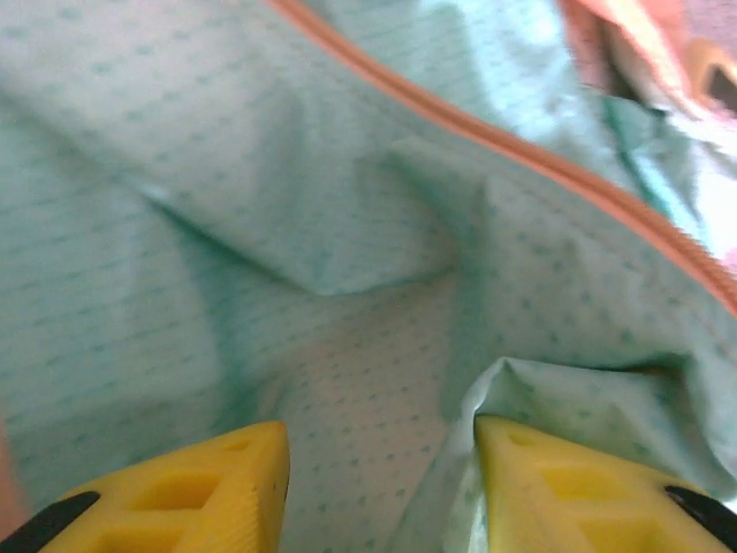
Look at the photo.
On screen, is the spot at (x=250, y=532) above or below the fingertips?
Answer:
Below.
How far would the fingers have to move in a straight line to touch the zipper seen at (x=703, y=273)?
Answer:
2.7 in.
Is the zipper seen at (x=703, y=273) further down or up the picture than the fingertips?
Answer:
Up.
